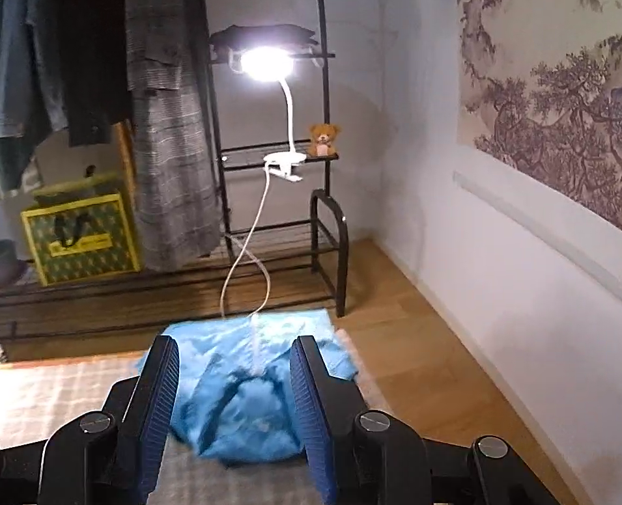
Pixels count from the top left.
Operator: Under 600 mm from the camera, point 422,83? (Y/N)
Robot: N
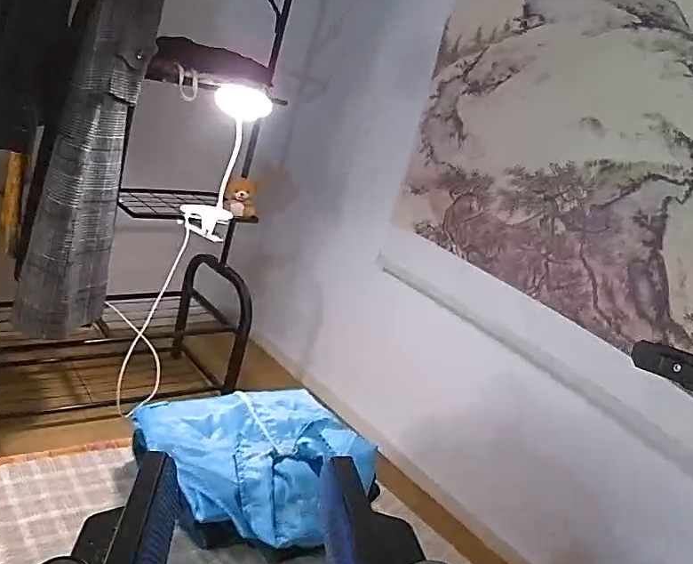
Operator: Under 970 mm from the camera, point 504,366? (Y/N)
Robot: N
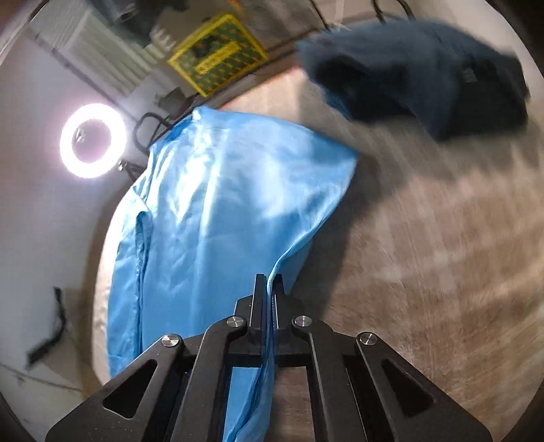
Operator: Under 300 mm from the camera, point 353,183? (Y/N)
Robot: Y
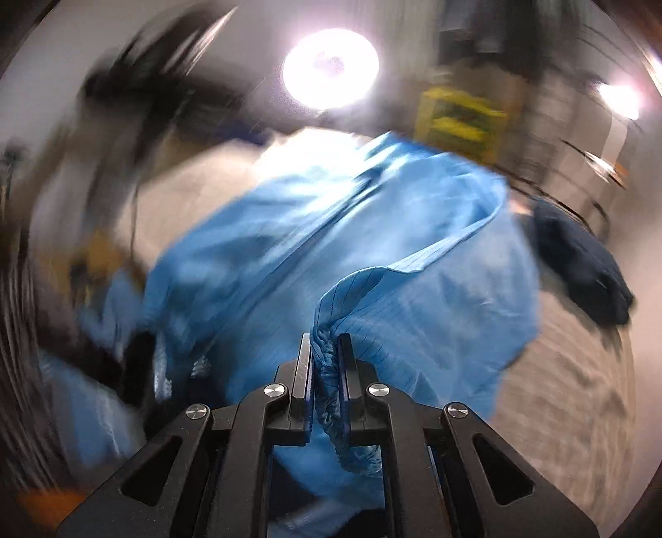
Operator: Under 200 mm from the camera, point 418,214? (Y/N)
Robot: N
